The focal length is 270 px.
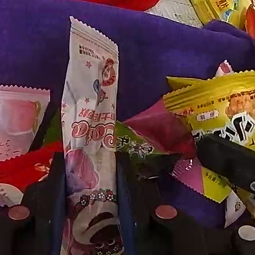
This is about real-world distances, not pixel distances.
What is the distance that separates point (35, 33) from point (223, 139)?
14.6 centimetres

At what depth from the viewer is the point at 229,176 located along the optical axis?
0.13 m

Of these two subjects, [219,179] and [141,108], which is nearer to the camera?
[219,179]

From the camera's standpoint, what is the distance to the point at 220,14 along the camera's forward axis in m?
0.31

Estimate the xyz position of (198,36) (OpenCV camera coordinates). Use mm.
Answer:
(74, -91, 262)

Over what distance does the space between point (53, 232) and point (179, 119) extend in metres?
0.09

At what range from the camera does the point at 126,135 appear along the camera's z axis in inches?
5.97

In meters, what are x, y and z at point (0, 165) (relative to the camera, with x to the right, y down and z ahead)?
(-0.060, 0.020, 0.120)

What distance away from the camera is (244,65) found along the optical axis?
29.6cm

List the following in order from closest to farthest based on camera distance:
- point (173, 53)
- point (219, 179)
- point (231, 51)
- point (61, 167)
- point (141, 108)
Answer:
point (61, 167) < point (219, 179) < point (141, 108) < point (173, 53) < point (231, 51)

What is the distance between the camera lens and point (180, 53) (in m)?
0.26

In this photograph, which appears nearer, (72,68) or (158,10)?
(72,68)

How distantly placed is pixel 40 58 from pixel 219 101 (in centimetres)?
13.0

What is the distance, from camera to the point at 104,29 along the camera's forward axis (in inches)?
8.25

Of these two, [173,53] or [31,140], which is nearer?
[31,140]

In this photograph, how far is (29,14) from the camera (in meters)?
0.17

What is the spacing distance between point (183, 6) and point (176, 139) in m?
0.23

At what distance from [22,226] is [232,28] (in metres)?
0.31

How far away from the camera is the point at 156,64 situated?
0.25 metres

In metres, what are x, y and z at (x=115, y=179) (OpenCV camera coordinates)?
(-0.005, 0.021, 0.112)

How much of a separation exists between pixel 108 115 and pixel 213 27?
0.24m

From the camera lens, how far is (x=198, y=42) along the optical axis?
26.7cm

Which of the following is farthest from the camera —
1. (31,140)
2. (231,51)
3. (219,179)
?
(231,51)
